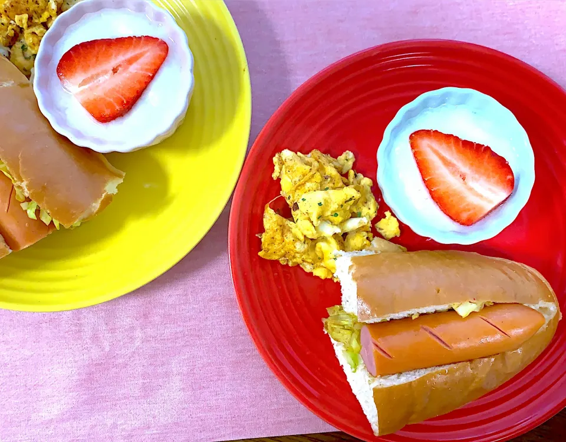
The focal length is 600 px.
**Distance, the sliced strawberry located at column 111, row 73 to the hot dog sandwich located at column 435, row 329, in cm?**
21.4 centimeters.

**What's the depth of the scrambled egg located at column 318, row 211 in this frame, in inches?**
12.4 inches.

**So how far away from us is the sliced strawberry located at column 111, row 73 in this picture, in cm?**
31.0 centimeters.

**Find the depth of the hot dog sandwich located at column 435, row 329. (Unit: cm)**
30.5 centimeters.

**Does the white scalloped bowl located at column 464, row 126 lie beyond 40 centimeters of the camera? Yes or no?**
No.

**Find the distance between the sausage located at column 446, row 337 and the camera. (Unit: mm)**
303 millimeters.

